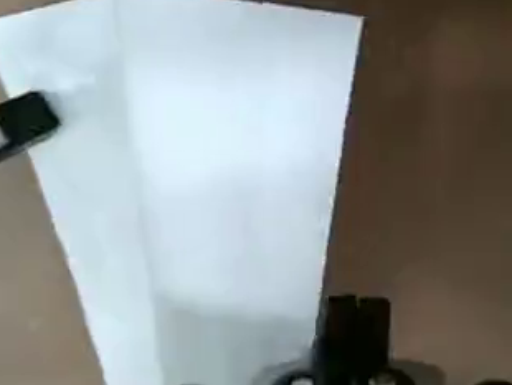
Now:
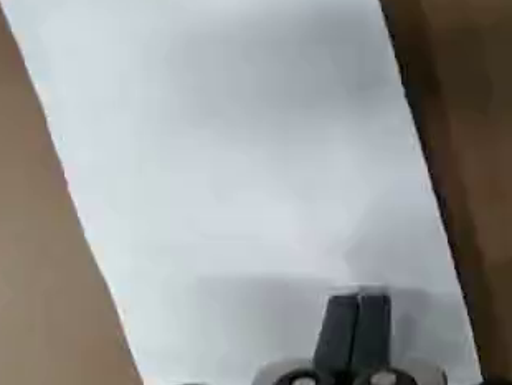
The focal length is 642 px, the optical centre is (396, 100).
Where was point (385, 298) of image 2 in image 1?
on the gripper
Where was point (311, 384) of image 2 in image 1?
on the gripper
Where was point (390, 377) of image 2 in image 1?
on the gripper
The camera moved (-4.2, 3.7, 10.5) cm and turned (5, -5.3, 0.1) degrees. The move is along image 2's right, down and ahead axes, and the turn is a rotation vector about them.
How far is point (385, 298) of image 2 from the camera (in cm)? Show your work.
Same point in image 1: it moves with the camera, so can't triangulate
Depth ≈ 14.4 cm
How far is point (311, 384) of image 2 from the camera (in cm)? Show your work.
Same point in image 1: it moves with the camera, so can't triangulate
Depth ≈ 10.8 cm
